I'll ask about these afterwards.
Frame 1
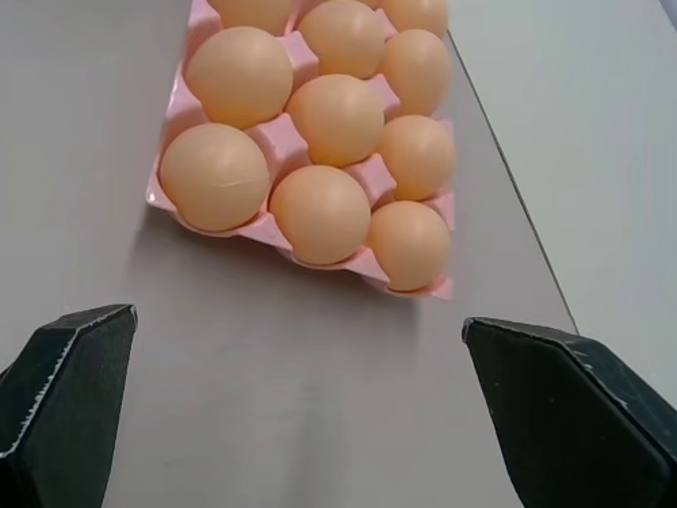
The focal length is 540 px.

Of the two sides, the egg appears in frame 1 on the left.
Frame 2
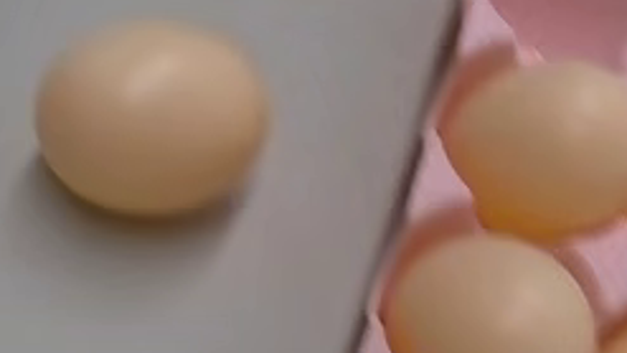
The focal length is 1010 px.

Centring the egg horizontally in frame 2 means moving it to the right.
